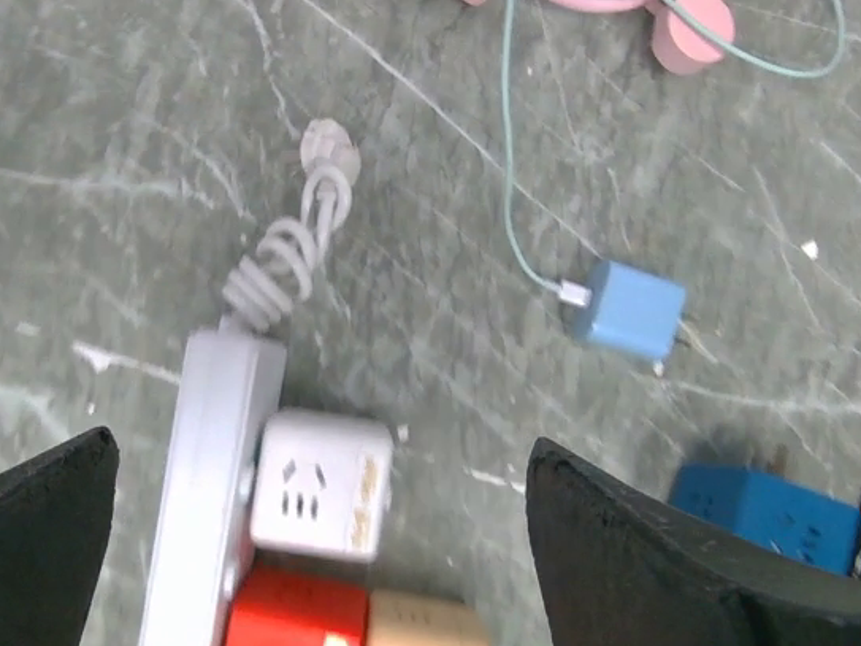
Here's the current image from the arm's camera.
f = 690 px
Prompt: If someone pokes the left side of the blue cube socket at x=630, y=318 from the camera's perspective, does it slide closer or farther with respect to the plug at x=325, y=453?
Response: farther

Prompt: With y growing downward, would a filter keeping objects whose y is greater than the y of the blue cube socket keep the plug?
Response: yes

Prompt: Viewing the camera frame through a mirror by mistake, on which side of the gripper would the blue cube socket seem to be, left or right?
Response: left

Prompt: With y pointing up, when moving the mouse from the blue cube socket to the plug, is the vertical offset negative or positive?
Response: negative

